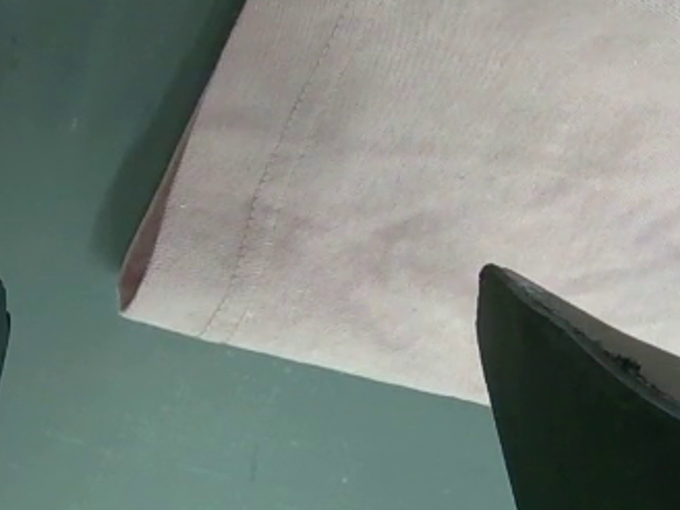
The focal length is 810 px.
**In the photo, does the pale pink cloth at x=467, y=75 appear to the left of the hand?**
No.

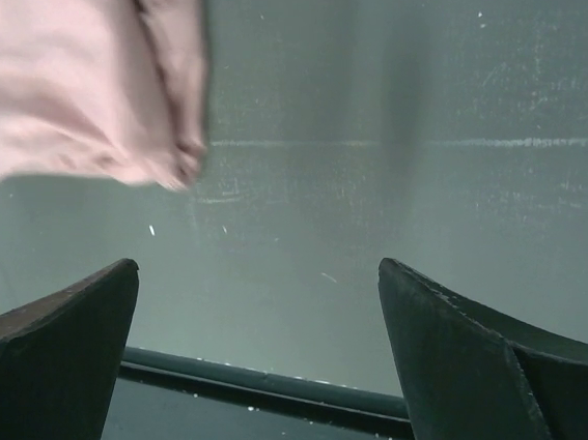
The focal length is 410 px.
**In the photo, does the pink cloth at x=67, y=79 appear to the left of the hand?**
Yes.

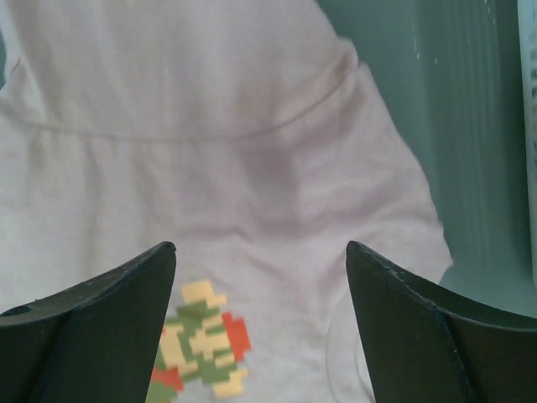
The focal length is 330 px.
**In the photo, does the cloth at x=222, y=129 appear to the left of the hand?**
Yes.

